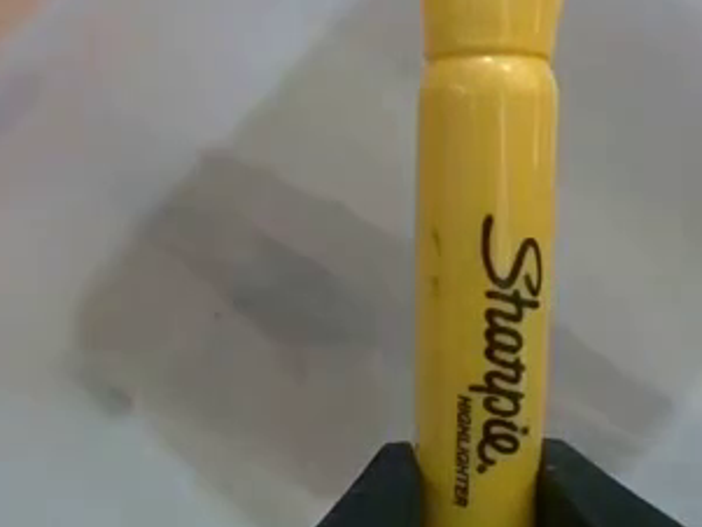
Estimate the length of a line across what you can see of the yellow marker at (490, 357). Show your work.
Physical size: about 1.5 cm
Edges: (419, 356), (547, 358)
Size in pixels = sqrt((547 - 419)^2 + (358 - 356)^2) = 128 px
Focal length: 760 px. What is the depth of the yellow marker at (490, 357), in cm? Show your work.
Distance = focal length * physical size / size in pixels = 760 * 1.5 / 128 = 8.9 cm
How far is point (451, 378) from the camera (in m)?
0.090
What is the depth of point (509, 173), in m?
0.086
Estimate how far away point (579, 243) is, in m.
0.165
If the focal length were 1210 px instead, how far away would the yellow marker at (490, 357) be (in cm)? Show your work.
Distance = focal length * physical size / size in pixels = 1210 * 1.5 / 128 = 14.2 cm
